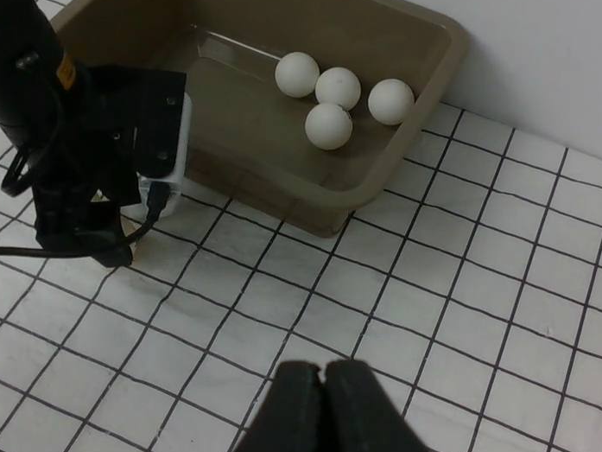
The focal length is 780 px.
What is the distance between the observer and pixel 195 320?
22.86 inches

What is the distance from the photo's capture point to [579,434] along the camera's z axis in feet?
1.762

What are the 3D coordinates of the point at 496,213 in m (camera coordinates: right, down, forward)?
(0.163, -0.011, 0.654)

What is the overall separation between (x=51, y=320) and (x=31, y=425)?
82mm

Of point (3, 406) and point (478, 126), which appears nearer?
point (3, 406)

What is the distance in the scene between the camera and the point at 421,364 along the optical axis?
22.23 inches

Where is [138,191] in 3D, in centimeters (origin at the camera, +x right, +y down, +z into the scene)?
(-11.0, -2.3, 52.9)

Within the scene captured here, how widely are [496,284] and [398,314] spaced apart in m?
0.083

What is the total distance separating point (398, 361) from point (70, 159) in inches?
10.54

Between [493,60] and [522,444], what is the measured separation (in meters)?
0.323

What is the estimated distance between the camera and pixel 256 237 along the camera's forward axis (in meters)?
0.630

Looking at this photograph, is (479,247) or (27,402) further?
(479,247)

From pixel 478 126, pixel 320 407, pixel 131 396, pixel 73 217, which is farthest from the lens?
pixel 478 126

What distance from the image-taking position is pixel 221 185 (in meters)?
0.631

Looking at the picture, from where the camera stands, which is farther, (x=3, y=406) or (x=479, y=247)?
(x=479, y=247)

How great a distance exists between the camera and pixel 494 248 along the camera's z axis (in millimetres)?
631

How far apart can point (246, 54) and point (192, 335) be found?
12.24 inches

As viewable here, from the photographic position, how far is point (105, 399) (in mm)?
540

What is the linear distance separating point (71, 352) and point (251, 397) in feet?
0.440

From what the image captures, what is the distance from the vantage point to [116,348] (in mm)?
564

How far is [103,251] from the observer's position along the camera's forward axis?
518mm

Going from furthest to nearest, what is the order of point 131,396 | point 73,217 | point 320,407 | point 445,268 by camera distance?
point 445,268
point 131,396
point 73,217
point 320,407

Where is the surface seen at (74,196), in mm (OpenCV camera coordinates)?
(-144, -19, 497)
